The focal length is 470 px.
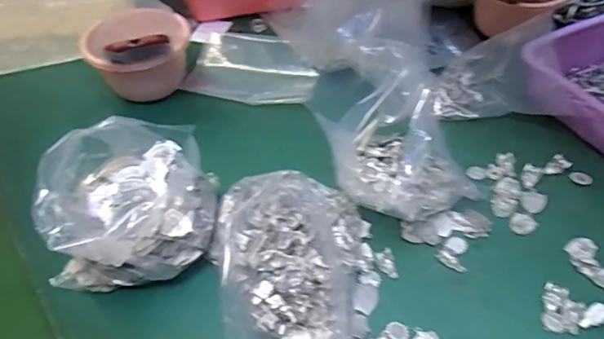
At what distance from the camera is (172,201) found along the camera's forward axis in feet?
1.56

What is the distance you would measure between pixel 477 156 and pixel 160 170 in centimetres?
40.2

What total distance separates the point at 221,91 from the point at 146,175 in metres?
0.24

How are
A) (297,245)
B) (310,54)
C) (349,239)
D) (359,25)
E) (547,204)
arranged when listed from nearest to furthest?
(297,245) < (349,239) < (547,204) < (359,25) < (310,54)

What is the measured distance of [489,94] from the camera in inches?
25.43

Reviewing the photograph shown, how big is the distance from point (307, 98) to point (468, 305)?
355mm

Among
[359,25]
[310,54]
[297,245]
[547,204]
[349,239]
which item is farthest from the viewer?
[310,54]

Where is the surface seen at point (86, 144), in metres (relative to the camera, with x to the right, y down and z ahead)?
(-0.204, -0.024, 0.442)

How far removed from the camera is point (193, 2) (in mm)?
840

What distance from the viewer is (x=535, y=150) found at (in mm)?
619

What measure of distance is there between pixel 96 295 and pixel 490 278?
1.363 ft

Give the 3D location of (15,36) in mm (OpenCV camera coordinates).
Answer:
(-479, -223, 780)

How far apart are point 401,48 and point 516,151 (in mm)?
214

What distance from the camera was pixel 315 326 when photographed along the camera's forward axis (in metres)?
0.43

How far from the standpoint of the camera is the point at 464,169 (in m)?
0.60

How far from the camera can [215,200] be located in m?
0.51

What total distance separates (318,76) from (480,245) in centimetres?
35.2

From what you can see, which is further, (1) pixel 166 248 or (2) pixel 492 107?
(2) pixel 492 107

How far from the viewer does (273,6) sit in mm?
799

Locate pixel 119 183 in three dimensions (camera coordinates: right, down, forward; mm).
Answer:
(-180, 14, 459)

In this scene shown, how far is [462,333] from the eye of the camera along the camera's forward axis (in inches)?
18.08

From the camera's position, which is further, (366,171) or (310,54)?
(310,54)

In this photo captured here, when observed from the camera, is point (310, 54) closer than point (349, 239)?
No
